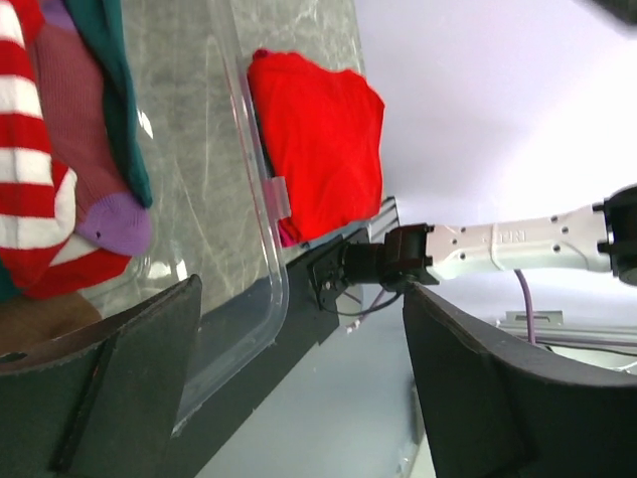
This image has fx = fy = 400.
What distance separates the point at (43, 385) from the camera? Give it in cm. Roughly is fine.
6 cm or so.
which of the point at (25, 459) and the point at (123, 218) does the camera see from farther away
The point at (123, 218) sits farther back.
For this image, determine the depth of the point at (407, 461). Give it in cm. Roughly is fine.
Close to 83 cm.
